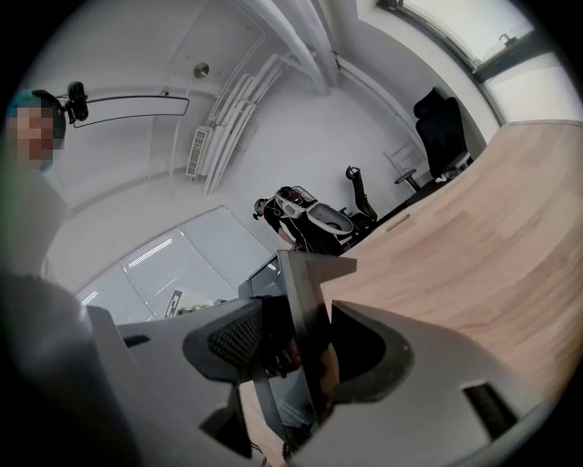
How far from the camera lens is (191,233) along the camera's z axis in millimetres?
2096

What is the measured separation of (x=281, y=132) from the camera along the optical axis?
1.987m

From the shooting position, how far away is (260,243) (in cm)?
288.8

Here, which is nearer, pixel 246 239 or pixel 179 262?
pixel 179 262

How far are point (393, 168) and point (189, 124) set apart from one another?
3.269 meters

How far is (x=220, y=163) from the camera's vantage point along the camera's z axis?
2.228m

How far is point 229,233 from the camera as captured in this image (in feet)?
8.385

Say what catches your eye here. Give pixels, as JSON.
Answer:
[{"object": "table", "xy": [473, 238]}]

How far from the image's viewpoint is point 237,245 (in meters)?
2.522

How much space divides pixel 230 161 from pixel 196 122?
3.351ft

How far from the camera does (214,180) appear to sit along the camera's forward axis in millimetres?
2439

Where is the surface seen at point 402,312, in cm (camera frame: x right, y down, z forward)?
(21.9, 15.8, 21.1)

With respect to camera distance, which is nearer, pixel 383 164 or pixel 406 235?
pixel 406 235

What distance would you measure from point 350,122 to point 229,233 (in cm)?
276.8

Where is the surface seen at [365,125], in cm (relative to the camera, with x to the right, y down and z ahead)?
(100.9, -150.1, 148.7)

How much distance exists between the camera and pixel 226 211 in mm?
2779

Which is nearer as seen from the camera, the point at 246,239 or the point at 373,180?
the point at 373,180

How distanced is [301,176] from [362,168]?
953mm
